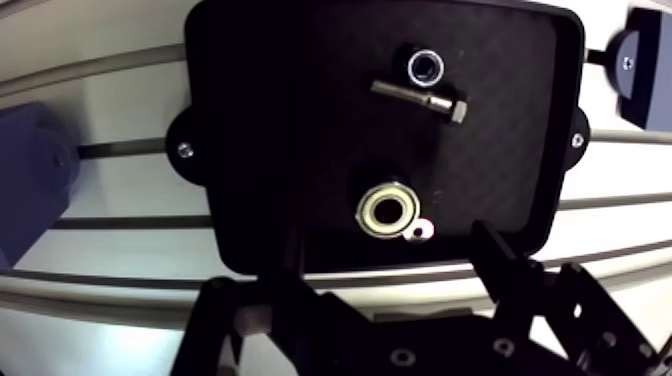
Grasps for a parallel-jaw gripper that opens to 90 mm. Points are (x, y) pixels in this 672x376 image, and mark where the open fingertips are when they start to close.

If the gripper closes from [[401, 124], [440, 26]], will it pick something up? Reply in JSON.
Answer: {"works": true}

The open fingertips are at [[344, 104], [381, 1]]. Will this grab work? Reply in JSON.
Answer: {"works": false, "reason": "misses"}

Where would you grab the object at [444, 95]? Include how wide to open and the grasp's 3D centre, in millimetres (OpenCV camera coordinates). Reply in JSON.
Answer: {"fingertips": [[404, 121], [439, 30]], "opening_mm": 49, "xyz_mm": [48, -55, 174]}

